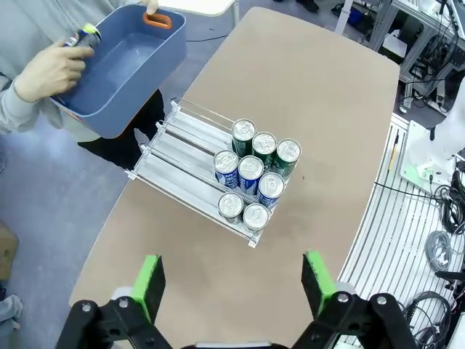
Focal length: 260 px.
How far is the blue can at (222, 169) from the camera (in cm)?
50.9
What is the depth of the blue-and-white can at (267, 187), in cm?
49.9
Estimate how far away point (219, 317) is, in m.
0.564
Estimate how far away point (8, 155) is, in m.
1.730
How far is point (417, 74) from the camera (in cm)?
155.4
